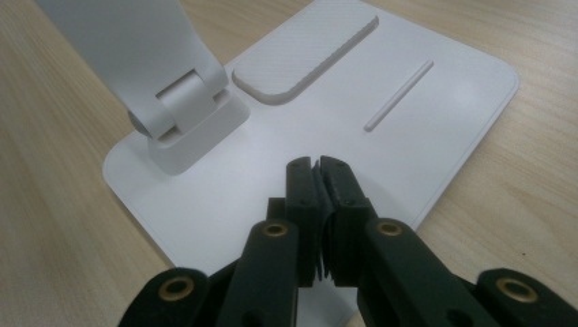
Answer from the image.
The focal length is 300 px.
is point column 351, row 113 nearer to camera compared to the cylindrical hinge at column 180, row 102 Nope
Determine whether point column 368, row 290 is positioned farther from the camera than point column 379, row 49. Nope
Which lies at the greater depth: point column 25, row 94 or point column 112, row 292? Point column 25, row 94
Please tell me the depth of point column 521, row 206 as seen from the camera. Around 119 mm
